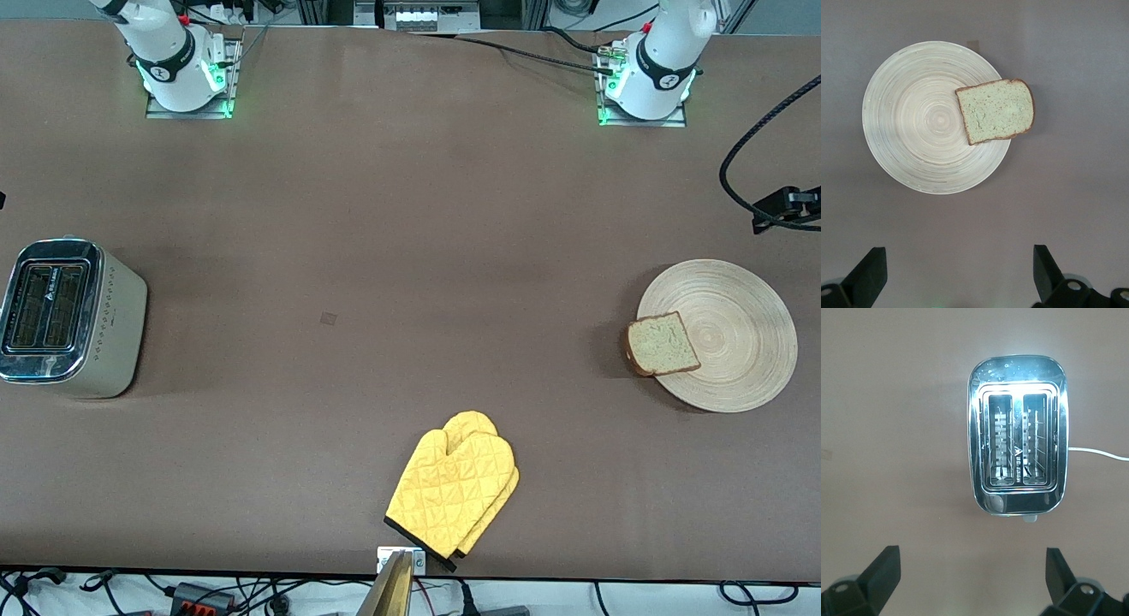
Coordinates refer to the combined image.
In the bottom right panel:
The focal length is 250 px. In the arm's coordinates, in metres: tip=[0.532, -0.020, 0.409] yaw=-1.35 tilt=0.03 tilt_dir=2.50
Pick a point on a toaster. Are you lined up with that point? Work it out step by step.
Toaster: at (1017, 452)
Going straight down, the gripper lands at: (987, 480)
Error right in the picture ≈ 0.047 m
Error up in the picture ≈ 0.043 m
Picture right, in the arm's axes = (cos(yaw), sin(yaw)) = (cos(-1.35), sin(-1.35)) = (0.219, -0.976)
Picture up, in the arm's axes = (-sin(yaw), cos(yaw)) = (0.976, 0.219)
Move = error right × picture right + error up × picture up = 0.047 × (0.219, -0.976) + 0.043 × (0.976, 0.219) = (0.052, -0.036) m
New position = tip + move = (0.532, -0.020) + (0.052, -0.036) = (0.584, -0.056) m
Length of the move = √(0.052² + (-0.036)²) = 0.063 m
Lined up (within 0.02 m)? 0.063 ≥ 0.02, so no
